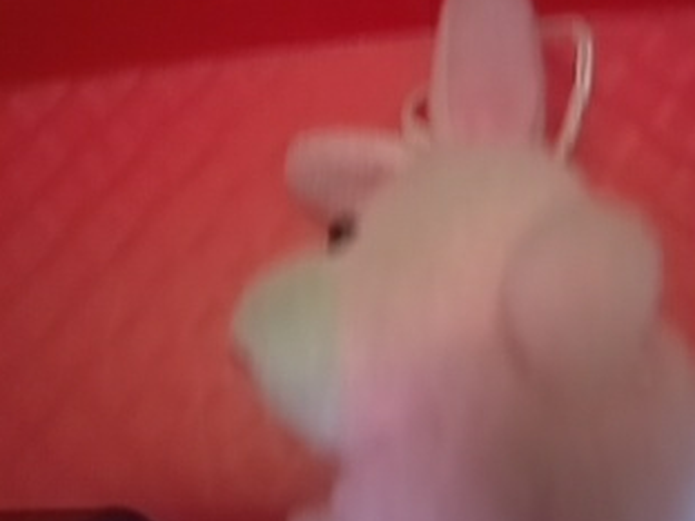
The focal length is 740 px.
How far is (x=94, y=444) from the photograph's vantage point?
0.128m

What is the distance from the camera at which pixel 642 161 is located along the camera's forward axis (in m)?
0.121

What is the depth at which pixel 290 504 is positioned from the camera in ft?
0.392

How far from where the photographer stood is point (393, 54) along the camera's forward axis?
13.5 centimetres

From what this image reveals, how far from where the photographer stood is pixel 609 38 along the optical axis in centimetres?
12.7

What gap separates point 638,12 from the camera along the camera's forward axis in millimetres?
127

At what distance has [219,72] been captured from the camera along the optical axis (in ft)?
0.461

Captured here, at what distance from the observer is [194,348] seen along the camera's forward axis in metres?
0.129

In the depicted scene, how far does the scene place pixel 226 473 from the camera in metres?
0.123
